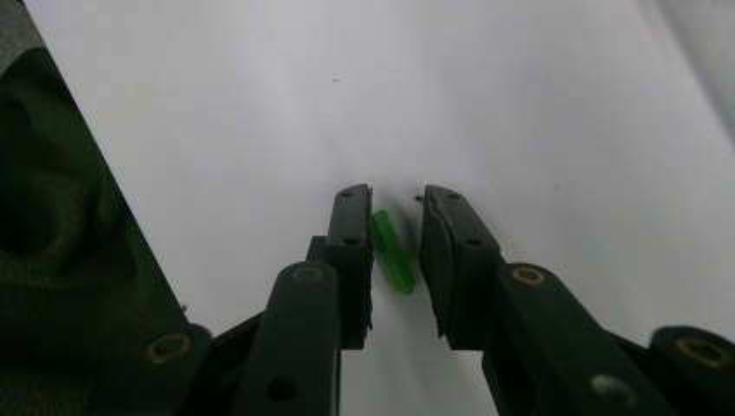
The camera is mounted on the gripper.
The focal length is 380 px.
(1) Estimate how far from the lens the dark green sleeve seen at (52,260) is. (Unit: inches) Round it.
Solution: Somewhere near 7 inches.
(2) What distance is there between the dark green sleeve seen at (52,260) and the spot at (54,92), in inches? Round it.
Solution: Estimated: 4 inches.
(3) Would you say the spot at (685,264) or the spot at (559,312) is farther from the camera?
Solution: Looks like the spot at (685,264).
